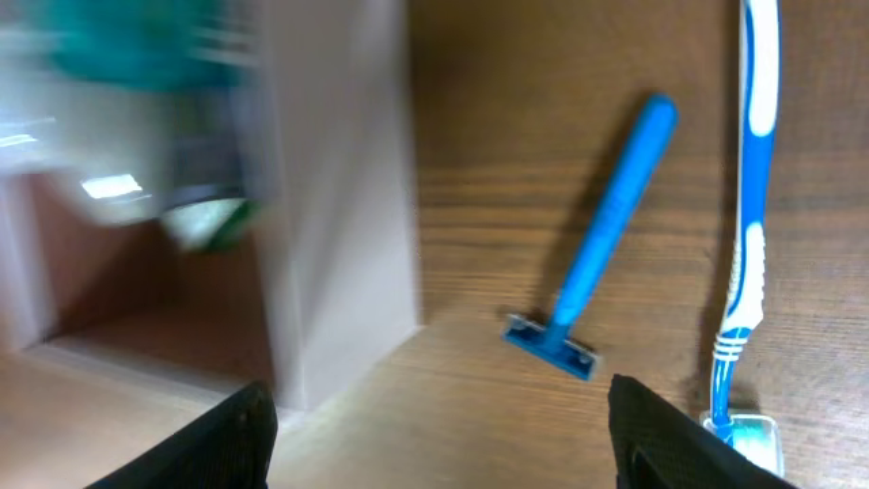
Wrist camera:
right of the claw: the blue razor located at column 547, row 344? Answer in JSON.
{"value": true}
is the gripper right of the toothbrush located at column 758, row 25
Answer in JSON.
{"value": false}
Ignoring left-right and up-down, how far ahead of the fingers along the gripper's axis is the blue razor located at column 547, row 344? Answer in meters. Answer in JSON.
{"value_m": 0.084}
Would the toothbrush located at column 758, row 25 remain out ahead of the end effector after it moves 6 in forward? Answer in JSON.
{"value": false}
